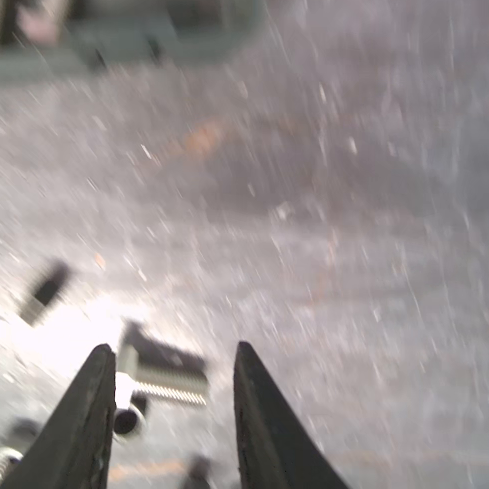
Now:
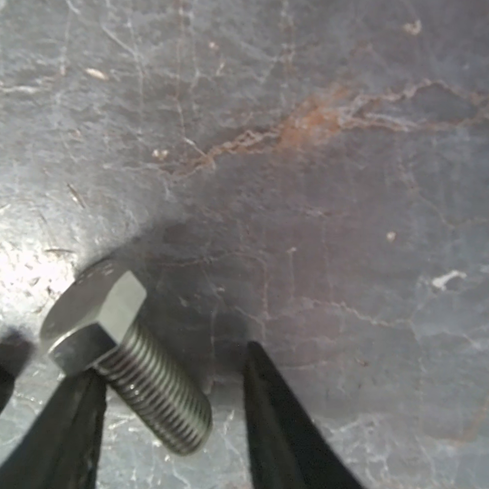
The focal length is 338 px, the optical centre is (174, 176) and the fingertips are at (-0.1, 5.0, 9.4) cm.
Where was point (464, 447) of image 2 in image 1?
[316, 311]
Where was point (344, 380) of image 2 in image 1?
[242, 273]
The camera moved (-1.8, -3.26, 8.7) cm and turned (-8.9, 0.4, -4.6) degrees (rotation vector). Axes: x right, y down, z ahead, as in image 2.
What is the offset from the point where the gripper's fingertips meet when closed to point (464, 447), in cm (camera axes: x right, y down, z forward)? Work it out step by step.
Same point in image 1: (316, 311)
Lens distortion: small
Corrected for the turn = (316, 311) rotated by (8.9, -0.4, 4.6) degrees = (298, 263)
Disparity in y = 263 - 447 = -184 px
Pixels from centre = 263 - 176 = 87 px
Depth = (focal length * move down - pixels from centre * move ahead) / disparity = (338 * (-3.26) - 87 * 8.7) / (-184) = (-1101.88 - 756.9) / (-184) = -1858.78 / (-184) = 10.1 cm
Right of the camera: about 8.7 cm
Down from the camera: about 7.6 cm
From the fingertips = (right, down, depth) - fingertips = (8.7, 7.6, 10.1) - (-0.1, 5.0, 9.4) = (8.8, 2.6, 0.7) cm
Is that point where the fingertips would close? no
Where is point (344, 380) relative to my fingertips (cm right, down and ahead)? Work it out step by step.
Same point in image 1: (242, 273)
Lens distortion: small
Corrected for the turn = (242, 273) rotated by (8.9, -0.4, 4.6) degrees = (232, 223)
Disparity in y = 223 - 380 = -157 px
Pixels from centre = 223 - 176 = 47 px
Depth = (focal length * move down - pixels from centre * move ahead) / disparity = (338 * (-3.26) - 47 * 8.7) / (-157) = (-1101.88 - 408.9) / (-157) = -1510.78 / (-157) = 9.6 cm
Right of the camera: about 4.9 cm
Down from the camera: about 5.5 cm
From the fingertips = (right, down, depth) - fingertips = (4.9, 5.5, 9.6) - (-0.1, 5.0, 9.4) = (5.0, 0.5, 0.2) cm
Is that point where the fingertips would close? maybe
